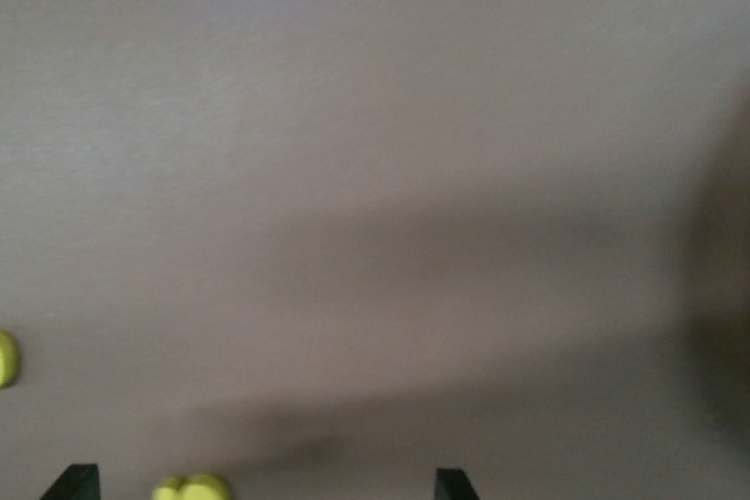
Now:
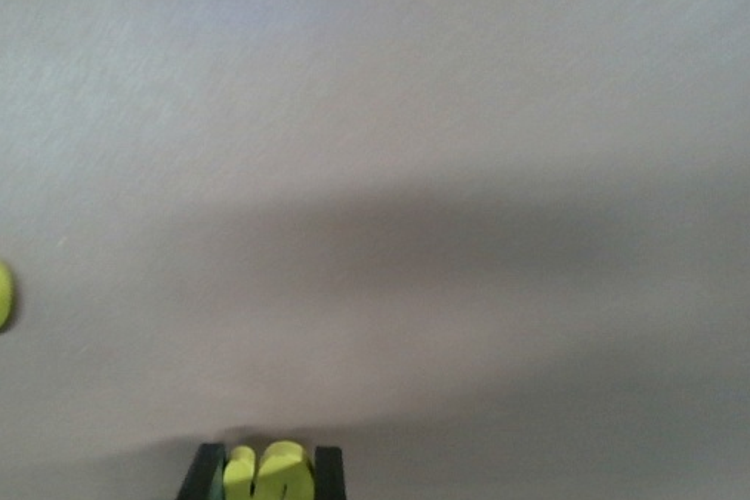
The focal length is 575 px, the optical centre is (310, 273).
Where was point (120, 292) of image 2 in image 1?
[98, 351]
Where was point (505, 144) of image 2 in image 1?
[393, 222]
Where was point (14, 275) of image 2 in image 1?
[17, 341]
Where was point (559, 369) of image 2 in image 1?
[457, 402]
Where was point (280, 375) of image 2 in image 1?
[227, 413]
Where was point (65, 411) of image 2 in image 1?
[62, 447]
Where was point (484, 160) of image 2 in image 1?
[378, 236]
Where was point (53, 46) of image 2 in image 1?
[36, 165]
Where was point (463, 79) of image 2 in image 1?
[355, 172]
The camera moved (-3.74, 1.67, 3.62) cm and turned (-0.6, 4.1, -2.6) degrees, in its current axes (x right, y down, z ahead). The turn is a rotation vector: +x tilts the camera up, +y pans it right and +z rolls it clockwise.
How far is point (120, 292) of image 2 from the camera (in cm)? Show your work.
In image 1: (98, 351)
Lens distortion: small
With the camera's turn undone = (98, 351) rotated by (0.6, -4.1, 2.6) degrees = (47, 336)
Shift in x = 47 - 120 = -73 px
Pixels from centre = 47 - 310 = -263 px
Depth = (focal length × move right - pixels from centre × move ahead) / shift = (575 × (-3.74) - (-263) × 3.62) / (-73) = (-2150.5 - (-952.06)) / (-73) = -1198.44 / (-73) = 16.4 cm
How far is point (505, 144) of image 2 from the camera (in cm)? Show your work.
In image 1: (393, 222)
Lens distortion: small
With the camera's turn undone = (393, 222) rotated by (0.6, -4.1, 2.6) degrees = (354, 219)
Shift in x = 354 - 505 = -151 px
Pixels from centre = 354 - 310 = 44 px
Depth = (focal length × move right - pixels from centre × move ahead) / shift = (575 × (-3.74) - 44 × 3.62) / (-151) = (-2150.5 - 159.28) / (-151) = -2309.78 / (-151) = 15.3 cm
